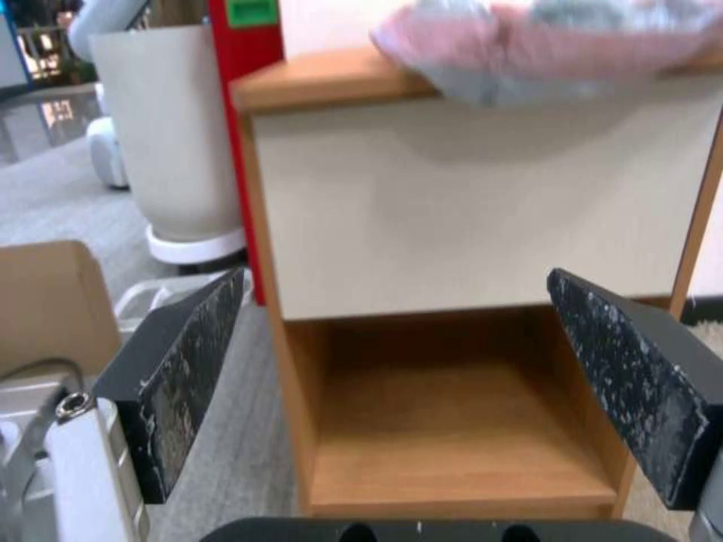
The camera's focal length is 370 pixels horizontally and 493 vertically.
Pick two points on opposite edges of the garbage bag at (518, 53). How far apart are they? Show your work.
Real size ≈ 21.3 cm
Opposite edges: (382, 53), (700, 53)
Size in pixels = 700 - 382 = 318 px
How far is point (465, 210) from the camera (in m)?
0.304
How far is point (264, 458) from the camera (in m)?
0.595
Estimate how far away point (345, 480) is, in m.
0.473
